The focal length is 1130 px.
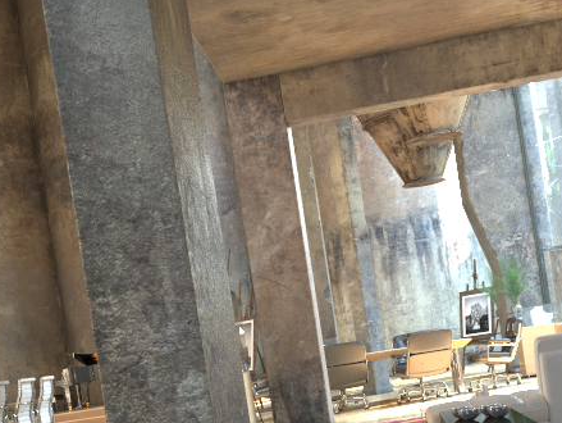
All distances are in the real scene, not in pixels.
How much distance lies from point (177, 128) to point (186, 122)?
11.5 inches

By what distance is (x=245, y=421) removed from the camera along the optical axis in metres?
5.42

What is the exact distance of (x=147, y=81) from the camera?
4686 mm

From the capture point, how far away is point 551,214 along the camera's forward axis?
2133 inches

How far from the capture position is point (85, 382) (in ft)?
83.0

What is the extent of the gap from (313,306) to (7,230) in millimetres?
16554

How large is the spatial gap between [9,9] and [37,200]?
15.7 ft

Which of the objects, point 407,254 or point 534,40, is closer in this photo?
point 534,40

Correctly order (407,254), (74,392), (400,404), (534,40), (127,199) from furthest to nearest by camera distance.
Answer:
(74,392) > (407,254) > (400,404) > (534,40) > (127,199)

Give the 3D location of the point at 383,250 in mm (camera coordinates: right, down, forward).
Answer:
(2289, 897, 25601)

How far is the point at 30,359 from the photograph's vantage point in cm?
2684

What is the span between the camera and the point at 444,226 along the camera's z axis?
25.9 m

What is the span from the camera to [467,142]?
61.4ft

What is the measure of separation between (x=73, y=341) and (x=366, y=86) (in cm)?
1656

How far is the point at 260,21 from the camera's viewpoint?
1056 centimetres

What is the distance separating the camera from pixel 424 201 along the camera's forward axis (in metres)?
25.8

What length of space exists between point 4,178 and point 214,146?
5.18 m

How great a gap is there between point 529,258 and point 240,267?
32.7ft

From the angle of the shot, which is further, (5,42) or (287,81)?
(5,42)

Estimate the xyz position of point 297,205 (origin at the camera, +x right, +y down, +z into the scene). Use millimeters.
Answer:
(175, -51, 12343)

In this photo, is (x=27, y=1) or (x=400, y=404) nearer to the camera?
(x=400, y=404)

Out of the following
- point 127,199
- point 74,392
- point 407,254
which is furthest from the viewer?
point 74,392

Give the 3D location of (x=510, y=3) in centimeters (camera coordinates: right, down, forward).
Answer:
(218, -195, 1139)
